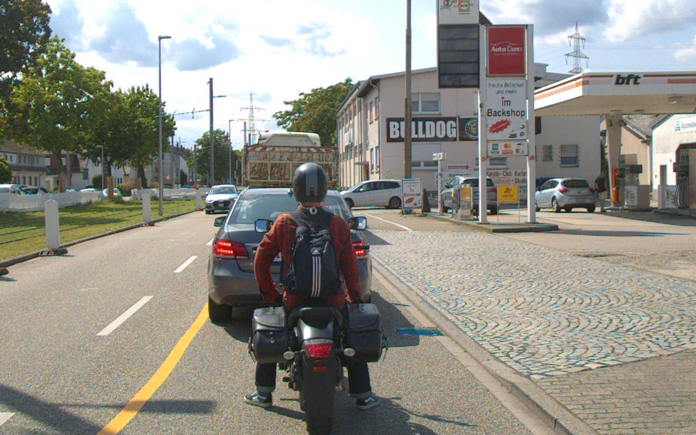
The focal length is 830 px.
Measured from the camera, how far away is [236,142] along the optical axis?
22.0 metres

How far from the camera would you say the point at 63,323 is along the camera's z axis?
9.28m

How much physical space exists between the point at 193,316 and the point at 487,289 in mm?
4230

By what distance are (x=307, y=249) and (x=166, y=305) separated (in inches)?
231

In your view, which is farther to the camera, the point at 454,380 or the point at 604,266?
the point at 604,266

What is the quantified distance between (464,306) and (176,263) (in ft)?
23.5

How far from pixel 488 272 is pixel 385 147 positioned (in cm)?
3667

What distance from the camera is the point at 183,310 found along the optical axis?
33.4ft

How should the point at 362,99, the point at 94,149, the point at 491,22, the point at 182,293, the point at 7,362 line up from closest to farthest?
the point at 7,362, the point at 182,293, the point at 491,22, the point at 362,99, the point at 94,149

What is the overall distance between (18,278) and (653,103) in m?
27.4

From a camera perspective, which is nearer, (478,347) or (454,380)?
(454,380)

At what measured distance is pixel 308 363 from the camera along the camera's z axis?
4856 mm

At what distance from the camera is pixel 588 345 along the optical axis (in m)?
7.82

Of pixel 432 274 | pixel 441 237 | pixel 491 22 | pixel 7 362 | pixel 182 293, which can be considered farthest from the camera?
pixel 491 22

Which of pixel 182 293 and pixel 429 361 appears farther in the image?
pixel 182 293

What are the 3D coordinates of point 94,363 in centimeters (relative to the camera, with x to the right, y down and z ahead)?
(-219, 120, 713)

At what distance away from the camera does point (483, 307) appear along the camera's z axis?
10.3 meters

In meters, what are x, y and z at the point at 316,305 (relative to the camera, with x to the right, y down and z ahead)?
(-0.20, 0.52, 5.20)

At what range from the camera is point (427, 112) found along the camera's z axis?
5063 cm

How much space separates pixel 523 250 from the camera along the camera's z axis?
17394 mm

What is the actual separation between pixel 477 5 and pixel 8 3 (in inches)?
966

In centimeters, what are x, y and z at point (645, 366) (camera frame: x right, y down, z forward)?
(242, 115, 693)

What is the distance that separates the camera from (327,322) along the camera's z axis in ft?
16.8
